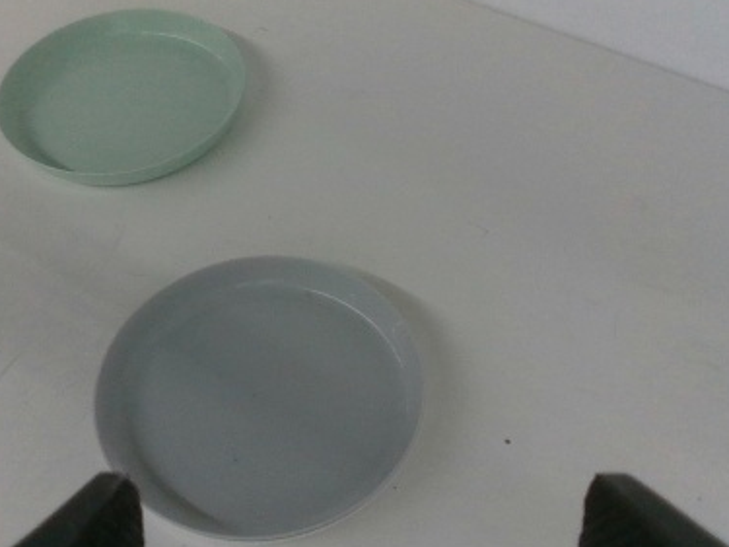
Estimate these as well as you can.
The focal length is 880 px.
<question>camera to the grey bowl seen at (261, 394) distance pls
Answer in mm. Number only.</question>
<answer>499</answer>
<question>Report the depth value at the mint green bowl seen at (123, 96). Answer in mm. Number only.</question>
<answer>662</answer>
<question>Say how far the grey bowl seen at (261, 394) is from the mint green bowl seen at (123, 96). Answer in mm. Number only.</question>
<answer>289</answer>
